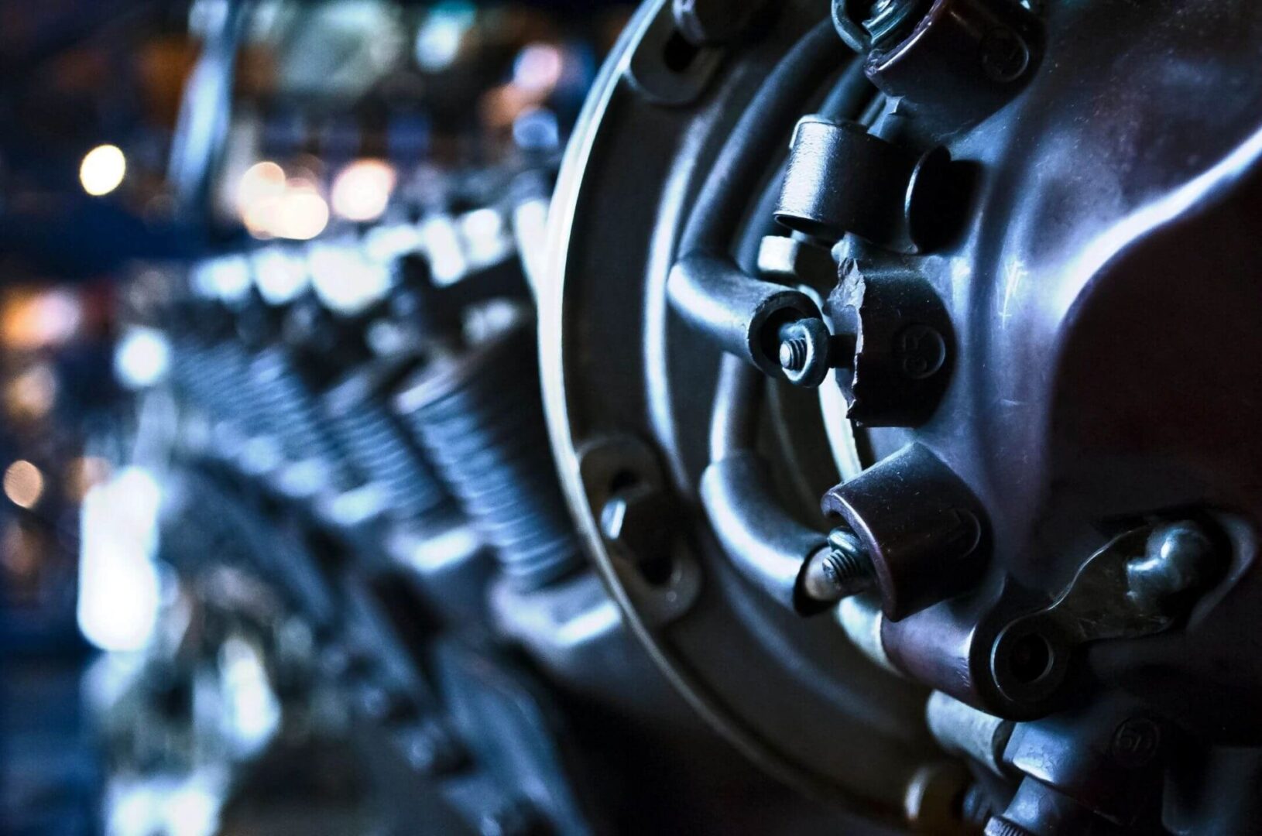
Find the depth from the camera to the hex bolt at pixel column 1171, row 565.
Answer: Approximately 30.4 centimetres.
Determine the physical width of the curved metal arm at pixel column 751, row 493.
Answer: Approximately 1.5 centimetres.
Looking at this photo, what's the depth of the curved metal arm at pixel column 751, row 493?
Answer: About 39.3 centimetres from the camera.
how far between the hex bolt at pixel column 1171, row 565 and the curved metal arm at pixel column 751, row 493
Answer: Close to 10.9 centimetres.
